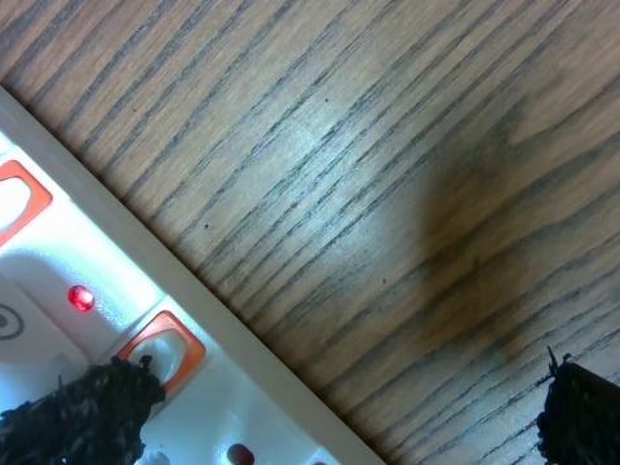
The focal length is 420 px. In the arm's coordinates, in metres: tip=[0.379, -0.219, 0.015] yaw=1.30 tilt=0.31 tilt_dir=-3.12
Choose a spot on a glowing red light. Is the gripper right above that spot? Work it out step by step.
Glowing red light: at (83, 299)
Where the gripper would land: (358, 342)
Offset right in the picture ~ -0.066 m
Offset up in the picture ~ 0.016 m
Picture right, in the arm's axes = (cos(yaw), sin(yaw)) = (cos(1.30), sin(1.30)) = (0.267, 0.964)
Picture up, in the arm's axes = (-sin(yaw), cos(yaw)) = (-0.964, 0.267)
Move = offset right * picture right + offset up * picture up = -0.066 * (0.267, 0.964) + 0.016 * (-0.964, 0.267) = (-0.033, -0.059) m
New position = tip + move = (0.379, -0.219) + (-0.033, -0.059) = (0.346, -0.278) m
Distance to move = sqrt((-0.033)**2 + (-0.059)**2) = 0.068 m
Lined up (within 0.02 m)? 0.068 >= 0.02, so no
